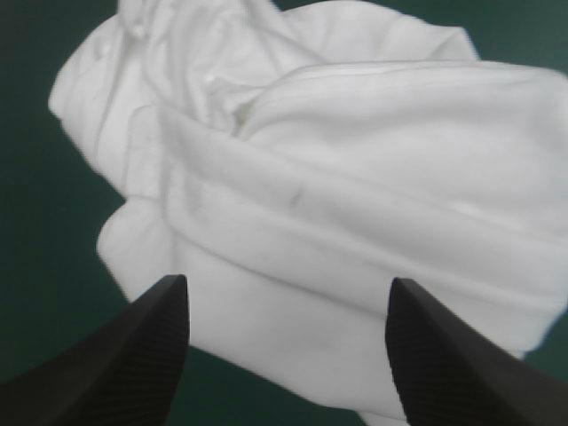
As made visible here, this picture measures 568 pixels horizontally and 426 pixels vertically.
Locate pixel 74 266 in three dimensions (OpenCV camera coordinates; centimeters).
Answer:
(-14.5, 5.2, 30.8)

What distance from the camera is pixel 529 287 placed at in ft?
0.581

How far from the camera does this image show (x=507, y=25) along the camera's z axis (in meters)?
0.183

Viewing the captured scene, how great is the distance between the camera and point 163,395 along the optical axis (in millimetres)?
102

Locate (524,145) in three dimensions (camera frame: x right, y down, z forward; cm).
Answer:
(9.8, -1.9, 18.0)

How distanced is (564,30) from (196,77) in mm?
165

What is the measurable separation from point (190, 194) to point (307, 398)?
120mm

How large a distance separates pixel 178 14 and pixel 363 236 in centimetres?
14.8

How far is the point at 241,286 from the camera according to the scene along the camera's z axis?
0.228 metres

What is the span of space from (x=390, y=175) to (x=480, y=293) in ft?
0.205

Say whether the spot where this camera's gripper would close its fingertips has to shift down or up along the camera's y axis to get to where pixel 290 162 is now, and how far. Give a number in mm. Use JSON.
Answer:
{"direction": "up", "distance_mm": 46}

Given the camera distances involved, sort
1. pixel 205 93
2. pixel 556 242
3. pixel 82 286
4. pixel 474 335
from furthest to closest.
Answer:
pixel 82 286 → pixel 205 93 → pixel 556 242 → pixel 474 335

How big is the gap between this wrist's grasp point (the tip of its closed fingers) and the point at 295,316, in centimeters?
10.6

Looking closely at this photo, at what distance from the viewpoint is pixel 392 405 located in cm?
20.3

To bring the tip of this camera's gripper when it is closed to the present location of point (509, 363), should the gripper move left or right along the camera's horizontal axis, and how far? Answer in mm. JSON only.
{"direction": "right", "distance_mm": 39}

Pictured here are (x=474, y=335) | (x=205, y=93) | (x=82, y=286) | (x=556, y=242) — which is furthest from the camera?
(x=82, y=286)

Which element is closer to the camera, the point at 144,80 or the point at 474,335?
the point at 474,335

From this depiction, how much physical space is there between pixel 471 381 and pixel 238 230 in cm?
16.0

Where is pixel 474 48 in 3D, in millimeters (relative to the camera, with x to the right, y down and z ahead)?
(81, -61, 188)

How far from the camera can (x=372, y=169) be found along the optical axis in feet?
0.671

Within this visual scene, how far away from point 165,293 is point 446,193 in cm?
13.5

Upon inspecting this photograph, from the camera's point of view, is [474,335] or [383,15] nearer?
[474,335]

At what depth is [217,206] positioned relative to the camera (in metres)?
0.227

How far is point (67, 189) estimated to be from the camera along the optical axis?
1.024ft

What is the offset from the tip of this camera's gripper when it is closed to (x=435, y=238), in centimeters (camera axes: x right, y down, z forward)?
(6.4, -1.2, 6.8)

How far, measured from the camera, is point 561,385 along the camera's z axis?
0.072 meters

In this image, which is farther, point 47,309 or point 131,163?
point 47,309
